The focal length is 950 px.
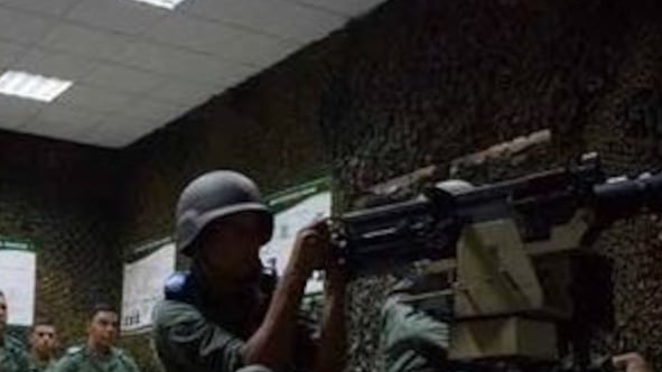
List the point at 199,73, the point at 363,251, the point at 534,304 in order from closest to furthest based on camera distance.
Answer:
the point at 534,304 → the point at 363,251 → the point at 199,73

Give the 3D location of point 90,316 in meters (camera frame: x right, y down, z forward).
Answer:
(-2.01, 1.09, 7.79)

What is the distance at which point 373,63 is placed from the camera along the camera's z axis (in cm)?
547

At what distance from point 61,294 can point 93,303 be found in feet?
0.95

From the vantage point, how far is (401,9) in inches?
210

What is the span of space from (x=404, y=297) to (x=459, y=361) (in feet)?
0.79

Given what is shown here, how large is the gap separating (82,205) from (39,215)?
1.26ft

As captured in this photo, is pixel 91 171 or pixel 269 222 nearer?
pixel 269 222

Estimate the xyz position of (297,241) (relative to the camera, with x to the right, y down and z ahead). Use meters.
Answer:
(-0.09, 0.14, 2.39)

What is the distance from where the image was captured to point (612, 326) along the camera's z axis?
2.34 meters

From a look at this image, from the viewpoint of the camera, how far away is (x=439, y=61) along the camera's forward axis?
5.00 meters

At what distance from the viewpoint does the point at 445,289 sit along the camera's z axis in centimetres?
233

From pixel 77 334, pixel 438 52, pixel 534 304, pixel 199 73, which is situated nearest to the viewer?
pixel 534 304

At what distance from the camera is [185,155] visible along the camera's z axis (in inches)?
287

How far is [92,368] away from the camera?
5303 mm

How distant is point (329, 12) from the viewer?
18.3ft

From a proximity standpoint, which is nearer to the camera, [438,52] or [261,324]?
[261,324]

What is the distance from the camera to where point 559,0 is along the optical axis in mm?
4391

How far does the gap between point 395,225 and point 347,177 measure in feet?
10.3

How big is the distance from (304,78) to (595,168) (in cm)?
405

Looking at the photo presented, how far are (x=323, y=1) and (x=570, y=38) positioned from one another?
1615 mm

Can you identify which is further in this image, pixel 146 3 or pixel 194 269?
pixel 146 3

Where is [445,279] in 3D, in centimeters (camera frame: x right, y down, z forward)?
(28, 23, 233)
